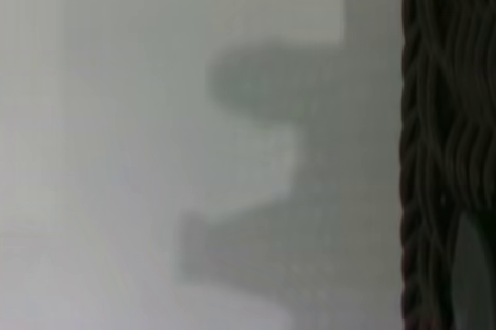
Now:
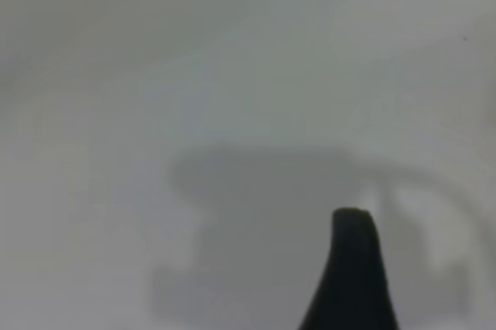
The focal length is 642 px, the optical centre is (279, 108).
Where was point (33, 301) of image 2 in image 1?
out of view
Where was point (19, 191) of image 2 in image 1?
out of view
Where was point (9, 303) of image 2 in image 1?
out of view
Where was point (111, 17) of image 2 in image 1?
out of view
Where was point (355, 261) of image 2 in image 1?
on the gripper
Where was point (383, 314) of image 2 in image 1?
on the gripper
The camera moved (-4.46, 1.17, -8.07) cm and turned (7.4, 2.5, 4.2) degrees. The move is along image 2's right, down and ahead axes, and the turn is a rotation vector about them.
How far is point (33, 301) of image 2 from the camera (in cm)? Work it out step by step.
In image 1: out of view, so can't triangulate
Depth by eye ≈ 34.5 cm
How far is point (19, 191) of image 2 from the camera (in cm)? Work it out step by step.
In image 1: out of view, so can't triangulate
Depth by eye ≈ 35.7 cm
